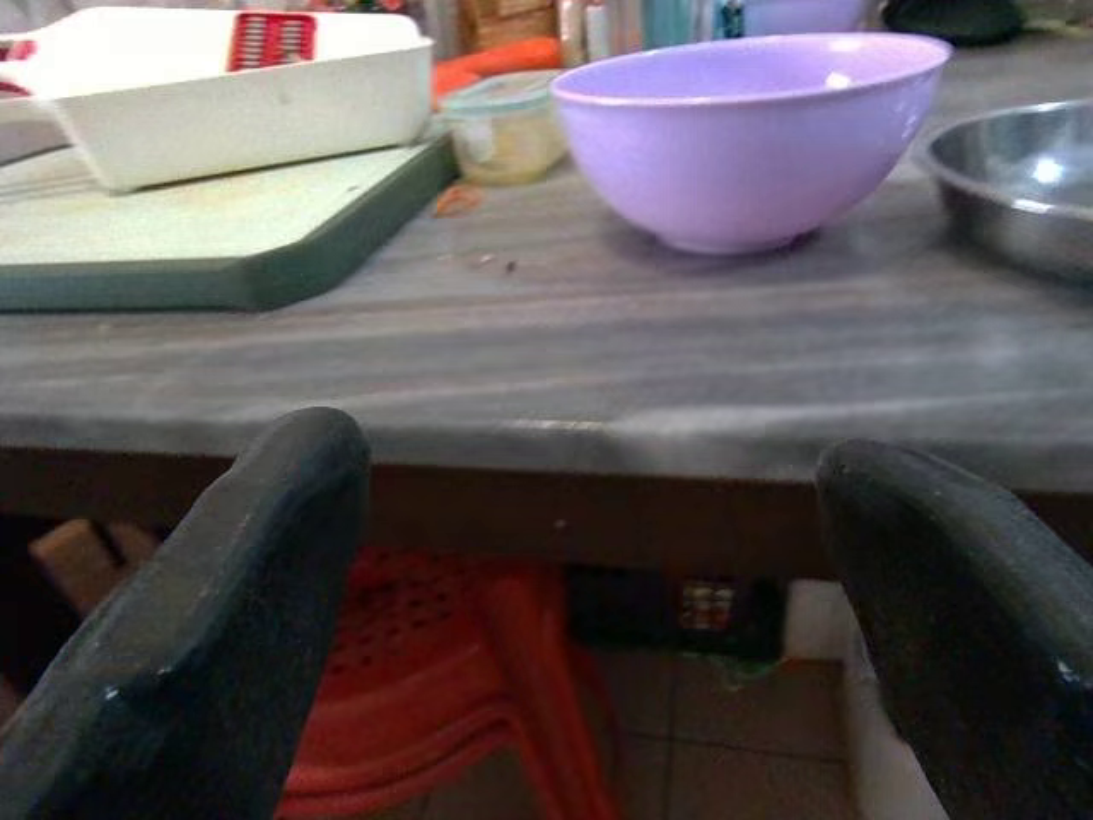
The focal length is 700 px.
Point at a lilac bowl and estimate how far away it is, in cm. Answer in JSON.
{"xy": [730, 146], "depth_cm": 21.0}
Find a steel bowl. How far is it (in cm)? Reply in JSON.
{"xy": [1011, 169], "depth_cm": 25.6}
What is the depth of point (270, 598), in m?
0.066
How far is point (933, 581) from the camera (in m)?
0.074
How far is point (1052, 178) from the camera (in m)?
0.257
